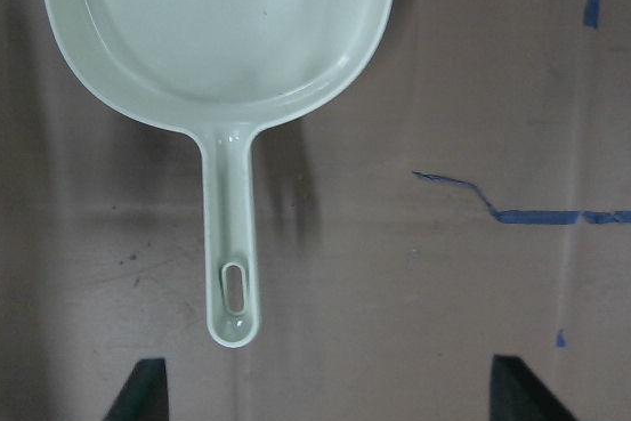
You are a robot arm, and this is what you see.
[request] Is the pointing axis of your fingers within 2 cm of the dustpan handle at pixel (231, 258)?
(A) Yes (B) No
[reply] B
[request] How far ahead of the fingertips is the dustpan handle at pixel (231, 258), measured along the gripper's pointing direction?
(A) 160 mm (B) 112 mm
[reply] A
